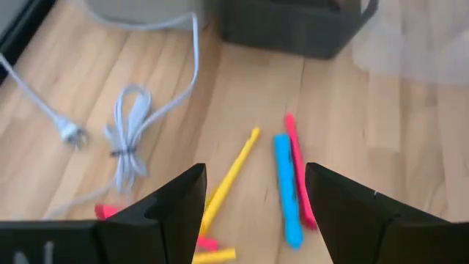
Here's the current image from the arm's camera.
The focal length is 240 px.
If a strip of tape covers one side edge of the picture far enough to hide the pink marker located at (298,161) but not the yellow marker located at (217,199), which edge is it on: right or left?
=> right
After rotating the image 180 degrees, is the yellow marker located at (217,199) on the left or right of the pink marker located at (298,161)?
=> right
